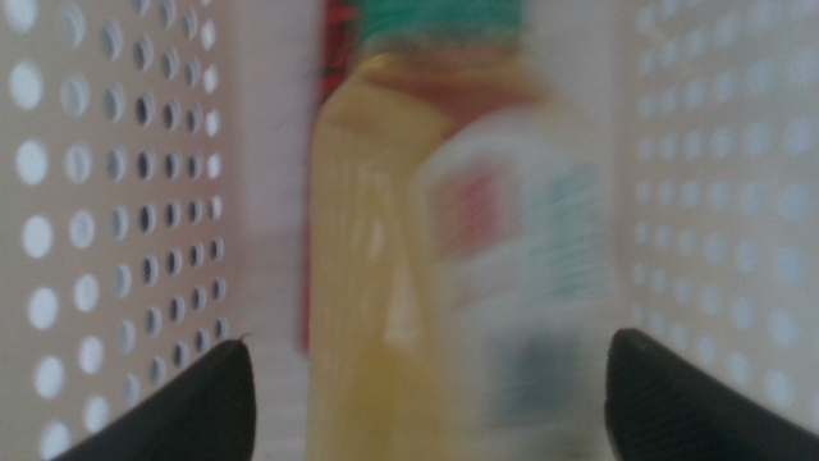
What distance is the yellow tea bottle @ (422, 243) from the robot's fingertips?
roughly 35 millimeters
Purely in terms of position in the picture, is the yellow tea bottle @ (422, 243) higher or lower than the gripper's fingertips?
higher
